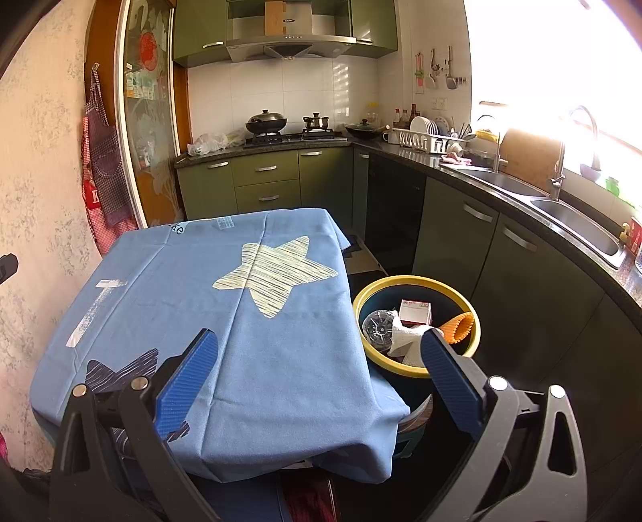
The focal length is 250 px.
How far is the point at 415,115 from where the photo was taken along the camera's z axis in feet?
4.855

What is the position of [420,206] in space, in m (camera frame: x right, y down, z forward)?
(0.445, -0.244, 0.989)

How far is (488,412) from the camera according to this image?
5.2 centimetres

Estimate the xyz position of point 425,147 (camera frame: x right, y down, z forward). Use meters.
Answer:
(0.596, -0.641, 1.176)

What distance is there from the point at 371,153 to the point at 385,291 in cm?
113.9

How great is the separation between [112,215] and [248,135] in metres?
1.290

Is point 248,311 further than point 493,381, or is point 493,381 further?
point 248,311

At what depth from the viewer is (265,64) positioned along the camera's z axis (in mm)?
1551

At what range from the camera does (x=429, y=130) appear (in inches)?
49.26

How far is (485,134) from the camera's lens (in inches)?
39.21

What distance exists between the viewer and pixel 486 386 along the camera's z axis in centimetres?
6.1

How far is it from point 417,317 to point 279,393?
253 millimetres

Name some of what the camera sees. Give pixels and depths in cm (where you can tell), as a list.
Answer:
- dark countertop [428, 161]
- glass sliding door [147, 117]
- cream star [277, 273]: 42.8 cm

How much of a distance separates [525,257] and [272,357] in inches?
26.26

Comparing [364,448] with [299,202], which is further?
[299,202]

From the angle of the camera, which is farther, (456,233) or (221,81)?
(221,81)

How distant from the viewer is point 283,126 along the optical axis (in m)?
1.631

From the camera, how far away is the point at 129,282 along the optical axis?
1.340 ft
